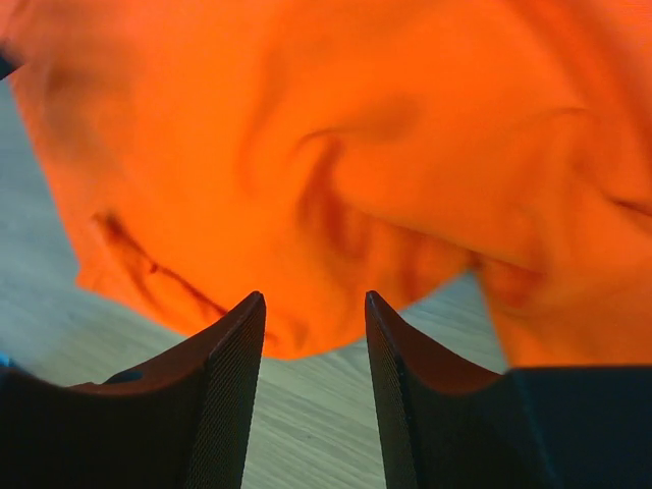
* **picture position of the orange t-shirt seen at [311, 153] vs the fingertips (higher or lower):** Higher.
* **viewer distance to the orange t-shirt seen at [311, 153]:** 20.9 cm.
